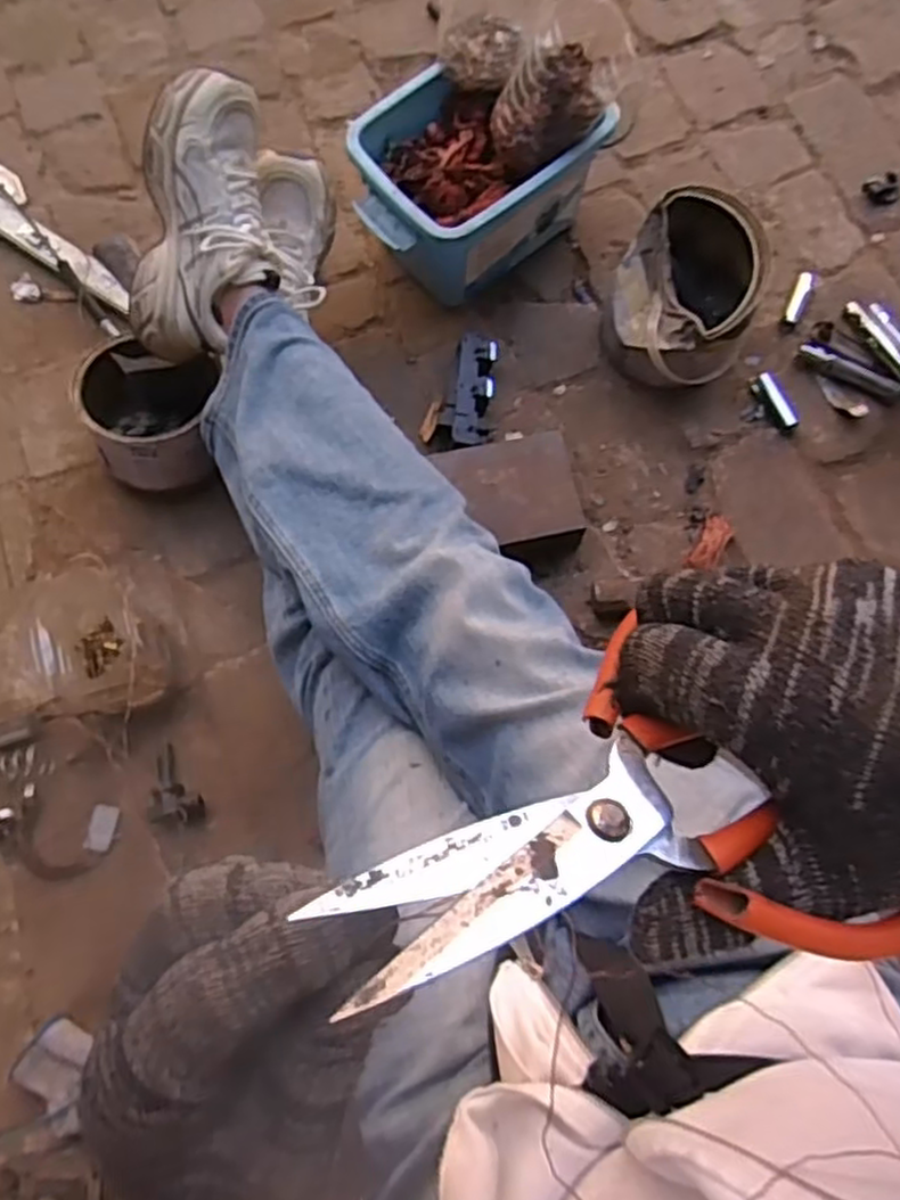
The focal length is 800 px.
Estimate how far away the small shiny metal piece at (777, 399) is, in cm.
90.1
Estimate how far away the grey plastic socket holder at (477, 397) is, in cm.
91.1
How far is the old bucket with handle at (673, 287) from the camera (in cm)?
86.1
